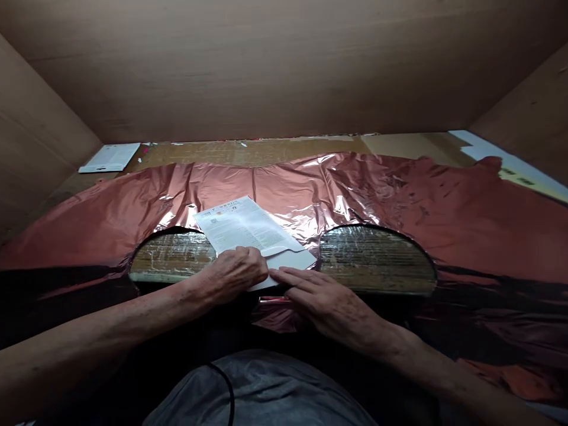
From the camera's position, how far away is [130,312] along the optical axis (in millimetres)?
154

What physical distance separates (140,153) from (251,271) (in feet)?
2.064

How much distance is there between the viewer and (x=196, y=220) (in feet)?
1.172

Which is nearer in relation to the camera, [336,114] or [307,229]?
[307,229]

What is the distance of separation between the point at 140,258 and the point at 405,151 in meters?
0.718

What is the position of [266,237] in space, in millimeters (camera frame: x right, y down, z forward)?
(-34, 62, 352)

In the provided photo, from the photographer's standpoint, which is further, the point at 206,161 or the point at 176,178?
the point at 206,161

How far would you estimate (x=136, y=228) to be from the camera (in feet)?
1.086

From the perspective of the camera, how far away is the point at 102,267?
0.270 metres

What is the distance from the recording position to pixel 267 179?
1.542 ft

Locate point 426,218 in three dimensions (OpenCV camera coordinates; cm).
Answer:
(25.5, 1.4, 42.1)

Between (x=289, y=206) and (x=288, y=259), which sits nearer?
(x=288, y=259)

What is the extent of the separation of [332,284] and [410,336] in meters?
0.092

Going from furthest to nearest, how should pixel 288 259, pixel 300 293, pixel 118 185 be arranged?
pixel 118 185 > pixel 288 259 > pixel 300 293

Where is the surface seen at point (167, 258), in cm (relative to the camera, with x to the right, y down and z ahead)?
(-21.3, 11.2, 30.6)

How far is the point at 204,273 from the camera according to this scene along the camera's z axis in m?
0.211

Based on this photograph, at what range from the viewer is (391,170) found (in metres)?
0.516

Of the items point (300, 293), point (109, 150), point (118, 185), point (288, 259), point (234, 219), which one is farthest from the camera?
point (109, 150)

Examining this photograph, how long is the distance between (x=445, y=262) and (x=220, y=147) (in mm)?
622

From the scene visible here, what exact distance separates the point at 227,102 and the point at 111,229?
0.542 meters

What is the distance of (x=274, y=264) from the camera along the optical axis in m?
0.316

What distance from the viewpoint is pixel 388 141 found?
2.052 ft

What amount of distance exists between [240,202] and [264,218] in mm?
76
